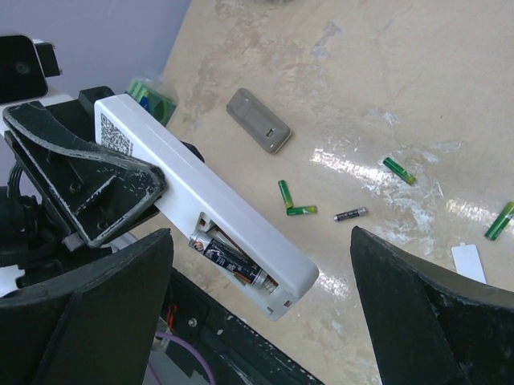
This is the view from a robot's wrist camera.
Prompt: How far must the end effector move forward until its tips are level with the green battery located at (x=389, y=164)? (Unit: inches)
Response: 7.8 in

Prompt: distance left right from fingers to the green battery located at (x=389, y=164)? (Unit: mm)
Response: 157 mm to the right

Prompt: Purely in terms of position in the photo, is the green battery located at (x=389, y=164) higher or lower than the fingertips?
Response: higher

